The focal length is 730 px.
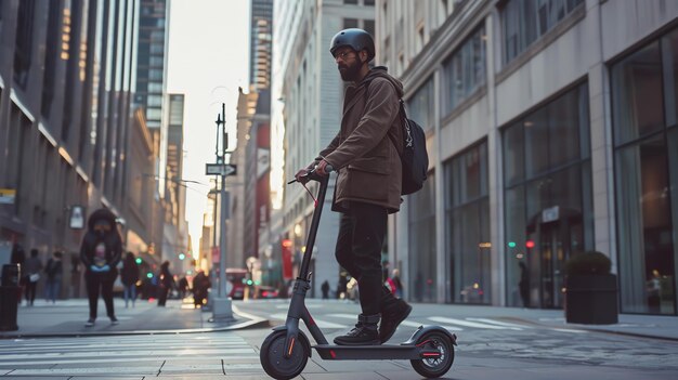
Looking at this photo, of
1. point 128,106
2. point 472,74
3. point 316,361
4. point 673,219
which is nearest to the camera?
point 316,361

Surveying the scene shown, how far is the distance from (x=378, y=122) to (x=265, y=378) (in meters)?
1.90

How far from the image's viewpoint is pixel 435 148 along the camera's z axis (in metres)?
33.8

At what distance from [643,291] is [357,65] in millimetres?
14358

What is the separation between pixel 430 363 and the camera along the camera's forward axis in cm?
504

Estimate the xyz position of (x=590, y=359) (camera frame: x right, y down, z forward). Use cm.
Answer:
(230, 155, 665)

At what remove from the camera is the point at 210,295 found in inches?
922

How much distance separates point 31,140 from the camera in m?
32.9

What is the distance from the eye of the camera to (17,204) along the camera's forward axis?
32031mm

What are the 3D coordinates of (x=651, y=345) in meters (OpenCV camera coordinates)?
(3.73, 1.86, 8.70)

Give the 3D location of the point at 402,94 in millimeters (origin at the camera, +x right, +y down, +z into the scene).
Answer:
(443, -666, 5094)

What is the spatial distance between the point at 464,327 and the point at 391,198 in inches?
328

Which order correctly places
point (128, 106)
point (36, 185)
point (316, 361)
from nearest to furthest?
1. point (316, 361)
2. point (36, 185)
3. point (128, 106)

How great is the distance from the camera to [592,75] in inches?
761

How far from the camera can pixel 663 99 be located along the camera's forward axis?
1681cm

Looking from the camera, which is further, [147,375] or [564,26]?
[564,26]

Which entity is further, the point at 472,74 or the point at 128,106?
the point at 128,106

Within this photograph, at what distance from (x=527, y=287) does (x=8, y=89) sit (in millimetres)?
20789

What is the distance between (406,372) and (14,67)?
30.0m

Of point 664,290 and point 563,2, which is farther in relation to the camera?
point 563,2

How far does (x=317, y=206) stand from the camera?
16.2ft

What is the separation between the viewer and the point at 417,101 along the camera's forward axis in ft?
125

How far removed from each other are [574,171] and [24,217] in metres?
23.6
